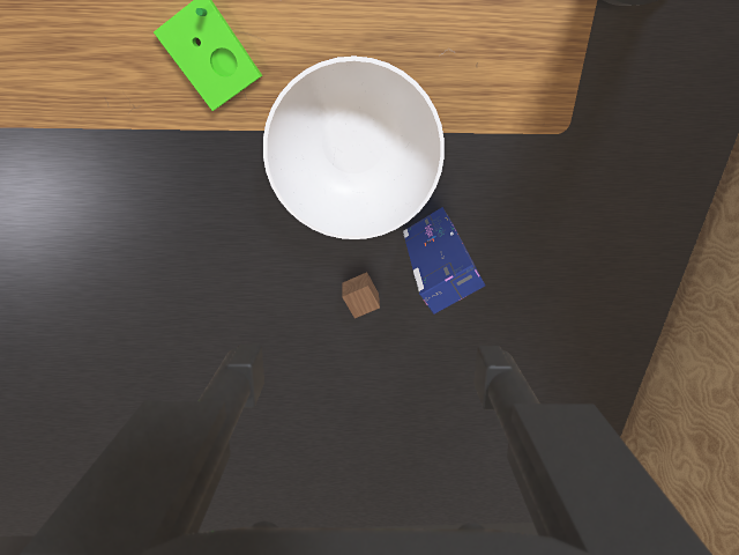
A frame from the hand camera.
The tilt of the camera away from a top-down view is 29°.
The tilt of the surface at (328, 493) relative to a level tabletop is 0°.
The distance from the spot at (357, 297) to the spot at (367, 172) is 5 inches.
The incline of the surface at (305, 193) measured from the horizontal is 58°.
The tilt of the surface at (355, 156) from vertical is 90°.
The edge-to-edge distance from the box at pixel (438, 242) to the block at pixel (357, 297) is 2 inches.
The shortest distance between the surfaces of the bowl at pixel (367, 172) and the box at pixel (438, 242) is 1 inch.
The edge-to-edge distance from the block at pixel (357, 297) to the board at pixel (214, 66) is 8 inches.
